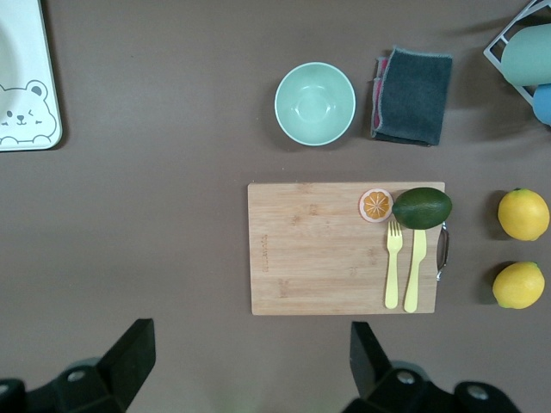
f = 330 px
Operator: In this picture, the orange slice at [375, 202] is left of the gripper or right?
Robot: right
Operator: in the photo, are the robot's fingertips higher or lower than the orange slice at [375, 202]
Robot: lower
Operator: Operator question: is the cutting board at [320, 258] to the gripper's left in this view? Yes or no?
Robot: no
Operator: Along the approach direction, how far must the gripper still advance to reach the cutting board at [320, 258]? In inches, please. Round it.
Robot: 16 in
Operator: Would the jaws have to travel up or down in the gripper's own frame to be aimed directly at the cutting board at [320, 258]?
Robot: down
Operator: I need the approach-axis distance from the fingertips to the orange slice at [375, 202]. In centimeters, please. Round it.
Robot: 39 cm
